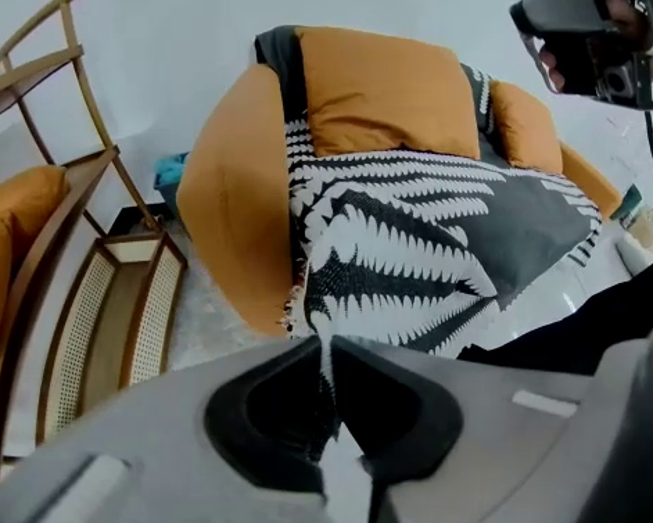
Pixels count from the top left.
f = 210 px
I wonder if the spot at column 357, row 107 is further away from the camera than the spot at column 476, row 99.

no

What's the depth to the spot at column 294, row 190?

13.1 inches

Could you estimate how much farther the spot at column 462, row 64 is from the camera than the spot at column 404, row 67?

5.8 inches

If I'm looking through this camera, how far away is the spot at column 359, row 142?

16.9 inches

Where along the depth axis is the spot at column 494, row 125, counting from the camera?

25.4 inches

